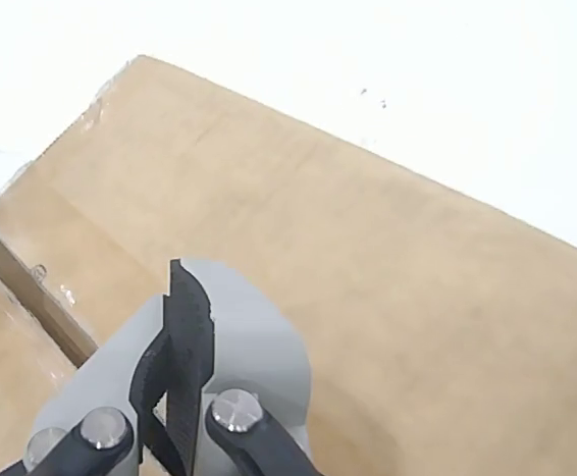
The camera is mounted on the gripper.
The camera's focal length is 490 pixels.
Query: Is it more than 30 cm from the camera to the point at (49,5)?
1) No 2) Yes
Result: 2
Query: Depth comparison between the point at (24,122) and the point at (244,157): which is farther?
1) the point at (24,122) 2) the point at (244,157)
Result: 1
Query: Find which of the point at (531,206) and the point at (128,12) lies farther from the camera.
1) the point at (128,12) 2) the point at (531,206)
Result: 1
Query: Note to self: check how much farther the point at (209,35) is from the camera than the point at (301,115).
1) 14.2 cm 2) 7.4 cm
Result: 2
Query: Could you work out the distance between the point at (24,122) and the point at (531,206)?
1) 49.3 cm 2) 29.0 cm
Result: 1
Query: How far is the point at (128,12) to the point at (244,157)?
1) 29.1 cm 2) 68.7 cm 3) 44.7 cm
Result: 3
